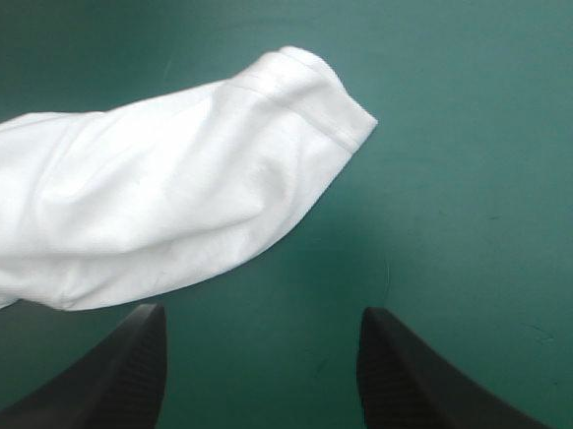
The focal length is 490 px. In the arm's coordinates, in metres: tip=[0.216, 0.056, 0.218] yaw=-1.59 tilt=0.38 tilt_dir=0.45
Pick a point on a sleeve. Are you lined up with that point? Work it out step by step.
Sleeve: at (136, 201)
Going straight down, the gripper lands at: (304, 269)
Offset right in the image ≈ -0.077 m
Offset up in the image ≈ 0.035 m
Image right, in the arm's axes = (cos(yaw), sin(yaw)) = (cos(-1.59), sin(-1.59)) = (-0.019, -1.000)
Image up, in the arm's axes = (-sin(yaw), cos(yaw)) = (1.000, -0.019)
Move = offset right × image right + offset up × image up = -0.077 × (-0.019, -1.000) + 0.035 × (1.000, -0.019) = (0.036, 0.076) m
Target = tip + move = (0.216, 0.056) + (0.036, 0.076) = (0.252, 0.132) m
Distance to move = √(0.036² + 0.076²) = 0.084 m
Lined up (within 0.02 m)? 0.084 ≥ 0.02, so no
